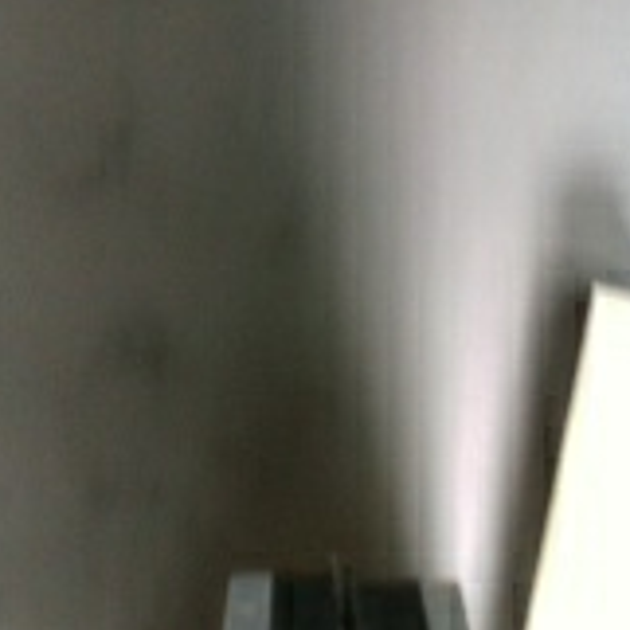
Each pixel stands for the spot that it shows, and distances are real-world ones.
<question>how far point (541, 91) from point (201, 596)</question>
<answer>12.4 cm</answer>
<question>Calculate the distance from point (256, 448) to point (557, 68).</question>
<answer>9.8 cm</answer>
<question>Give me the depth of point (256, 448).</question>
<answer>17.6 cm</answer>
<question>In three-dimensional space, how far apart are point (412, 373) and point (385, 424)?</question>
<answer>1.2 cm</answer>
<question>How far away from the viewer does point (604, 236) sit?</question>
<answer>16.8 cm</answer>
